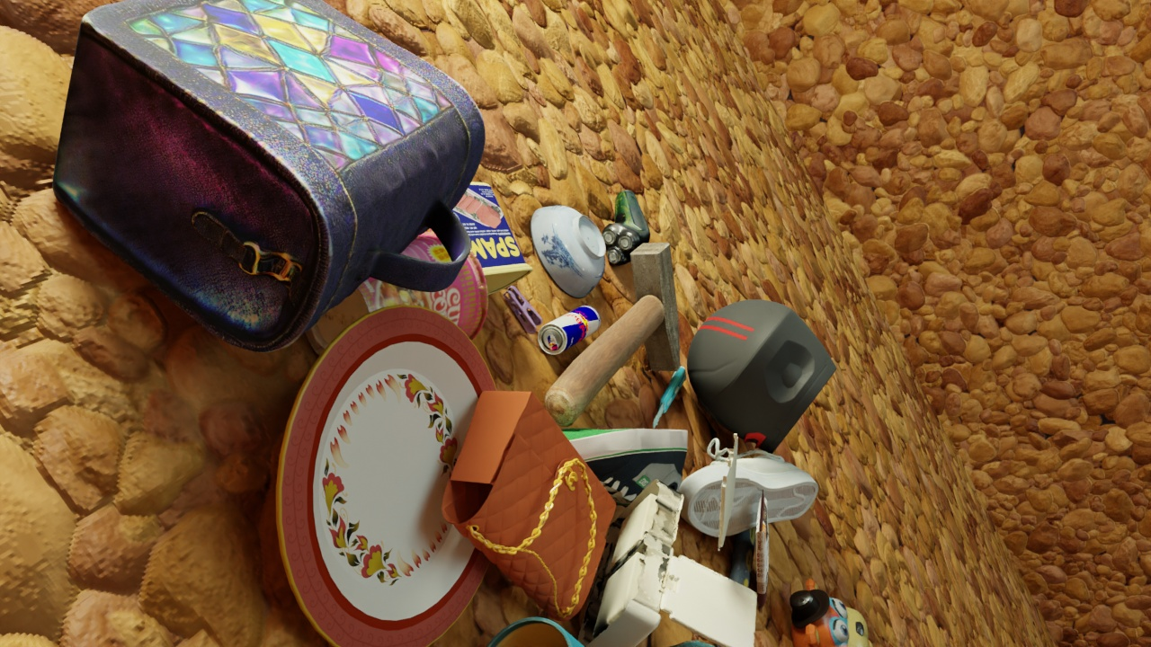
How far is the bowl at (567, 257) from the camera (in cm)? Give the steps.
Opposite edges: (567, 206), (568, 295)
True size ≈ 10.1 cm
Size in the image = √((568 − 567)² + (295 − 206)²) = 89 px
Focal length ≈ 830 px
Depth = focal length × true size / size in the image = 830 × 10.1 / 89 = 94.2 cm
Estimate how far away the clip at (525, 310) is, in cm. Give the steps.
Opposite edges: (503, 291), (536, 332)
True size ≈ 5.3 cm
Size in the image = √((536 − 503)² + (332 − 291)²) = 53 px
Depth = focal length × true size / size in the image = 830 × 5.3 / 53 = 83.0 cm
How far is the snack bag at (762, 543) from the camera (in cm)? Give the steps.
Opposite edges: (761, 493), (761, 607)
True size ≈ 13.5 cm
Size in the image = 607 − 493 = 114 px
Depth = focal length × true size / size in the image = 830 × 13.5 / 114 = 98.3 cm
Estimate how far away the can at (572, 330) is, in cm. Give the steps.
Opposite edges: (539, 346), (599, 315)
True size ≈ 7.1 cm
Size in the image = √((599 − 539)² + (346 − 315)²) = 68 px
Depth = focal length × true size / size in the image = 830 × 7.1 / 68 = 86.7 cm
